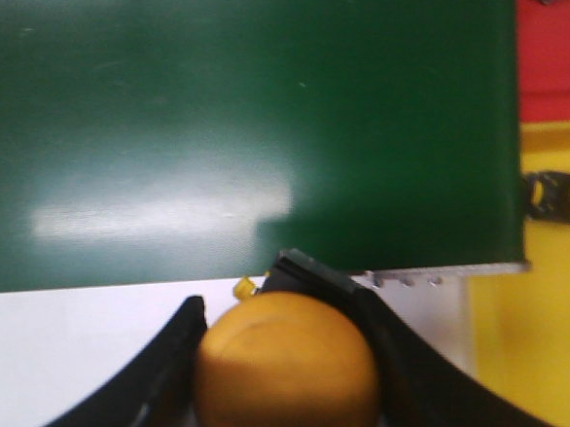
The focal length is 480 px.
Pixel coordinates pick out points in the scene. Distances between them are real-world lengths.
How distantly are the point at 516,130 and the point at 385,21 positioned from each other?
0.272 feet

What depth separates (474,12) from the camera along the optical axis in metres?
0.235

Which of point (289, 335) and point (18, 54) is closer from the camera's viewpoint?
point (289, 335)

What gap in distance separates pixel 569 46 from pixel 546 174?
98mm

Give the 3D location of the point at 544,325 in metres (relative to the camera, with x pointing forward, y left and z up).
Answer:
(0.297, -0.156, -0.067)

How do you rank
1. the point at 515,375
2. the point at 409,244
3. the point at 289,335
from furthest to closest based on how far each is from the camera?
1. the point at 515,375
2. the point at 409,244
3. the point at 289,335

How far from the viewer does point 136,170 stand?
9.26 inches

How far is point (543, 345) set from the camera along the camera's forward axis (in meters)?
0.297

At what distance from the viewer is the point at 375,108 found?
234 millimetres

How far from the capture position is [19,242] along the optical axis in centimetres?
23.5

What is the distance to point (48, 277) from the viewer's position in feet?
0.771

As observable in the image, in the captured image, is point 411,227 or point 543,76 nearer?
point 411,227

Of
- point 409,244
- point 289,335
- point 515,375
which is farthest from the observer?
point 515,375

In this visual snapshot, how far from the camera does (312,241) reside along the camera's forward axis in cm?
23.3

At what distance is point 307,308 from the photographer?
96 mm

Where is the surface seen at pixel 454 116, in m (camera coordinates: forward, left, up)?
(0.234, -0.082, 0.047)

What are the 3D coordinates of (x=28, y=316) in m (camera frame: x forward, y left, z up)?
(0.305, 0.163, -0.065)

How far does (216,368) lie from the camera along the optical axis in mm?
89

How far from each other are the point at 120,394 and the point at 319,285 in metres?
0.061

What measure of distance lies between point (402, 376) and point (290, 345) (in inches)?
0.82

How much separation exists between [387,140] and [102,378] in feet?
0.745

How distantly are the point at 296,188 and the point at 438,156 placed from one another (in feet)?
0.231

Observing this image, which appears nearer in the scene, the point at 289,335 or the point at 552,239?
the point at 289,335
